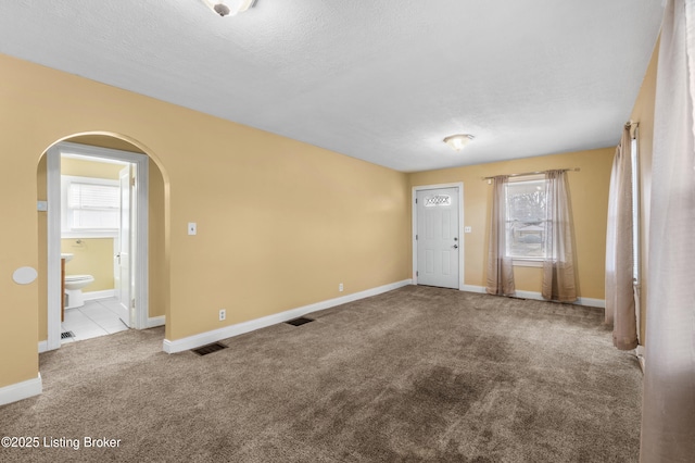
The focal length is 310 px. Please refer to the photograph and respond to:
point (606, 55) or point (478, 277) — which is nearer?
point (606, 55)

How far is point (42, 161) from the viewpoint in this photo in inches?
125

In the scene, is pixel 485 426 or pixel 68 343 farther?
pixel 68 343

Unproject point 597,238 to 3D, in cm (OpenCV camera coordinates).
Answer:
(399, 11, 498)

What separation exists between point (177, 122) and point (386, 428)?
3388mm

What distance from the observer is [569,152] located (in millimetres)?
5188

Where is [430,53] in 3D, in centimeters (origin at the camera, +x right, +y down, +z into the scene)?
(61, -131, 230)

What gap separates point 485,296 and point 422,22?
16.5 feet

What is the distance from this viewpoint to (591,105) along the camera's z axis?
3273 mm

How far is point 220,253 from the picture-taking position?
363cm

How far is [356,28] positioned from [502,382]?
9.45 ft

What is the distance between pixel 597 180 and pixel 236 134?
548 centimetres

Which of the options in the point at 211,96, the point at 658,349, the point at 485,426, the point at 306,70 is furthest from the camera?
the point at 211,96

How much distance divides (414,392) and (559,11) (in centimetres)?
272

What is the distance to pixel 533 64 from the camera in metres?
2.47

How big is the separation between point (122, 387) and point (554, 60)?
4.26 metres

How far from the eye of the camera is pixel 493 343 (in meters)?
3.43

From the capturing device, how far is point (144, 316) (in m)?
4.02

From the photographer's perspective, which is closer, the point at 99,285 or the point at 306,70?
the point at 306,70

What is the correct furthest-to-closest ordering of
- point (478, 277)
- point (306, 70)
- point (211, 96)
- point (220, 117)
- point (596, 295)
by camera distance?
point (478, 277) > point (596, 295) > point (220, 117) > point (211, 96) > point (306, 70)

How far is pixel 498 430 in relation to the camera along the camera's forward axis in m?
1.96

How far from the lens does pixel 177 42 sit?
2.17m

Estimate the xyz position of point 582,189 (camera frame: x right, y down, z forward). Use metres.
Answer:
(3.84, -0.68, 5.10)
